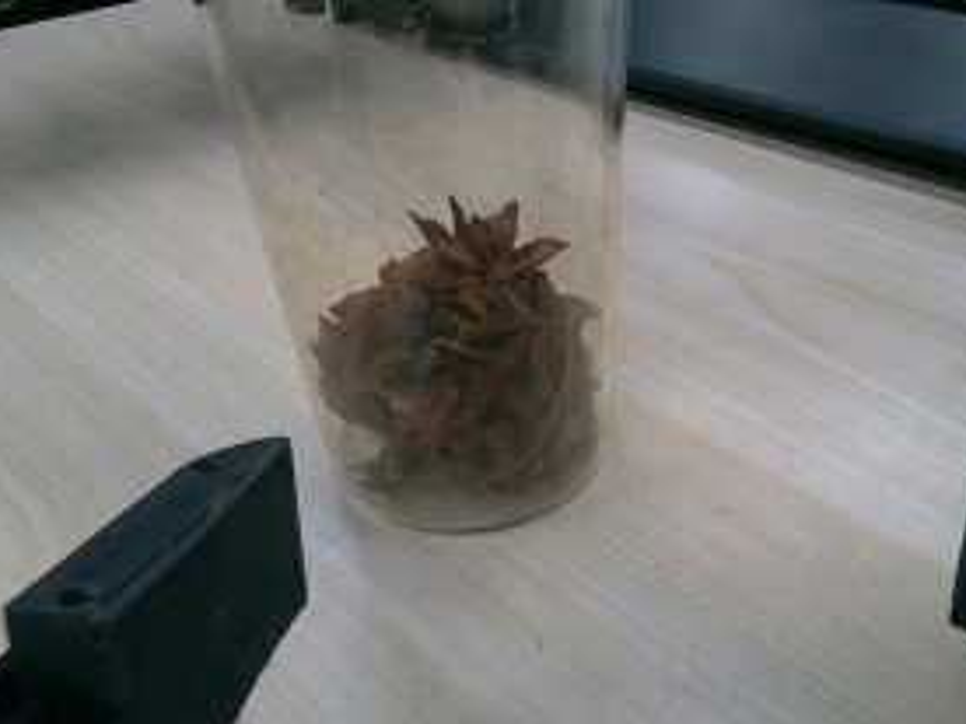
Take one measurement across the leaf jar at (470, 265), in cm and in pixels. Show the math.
Physical size ≈ 6.0 cm
Edges: (274, 265), (614, 265)
Size in pixels = 614 − 274 = 340 px
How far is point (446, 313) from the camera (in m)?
0.126
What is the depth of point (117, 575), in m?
0.062
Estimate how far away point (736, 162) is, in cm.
28.9
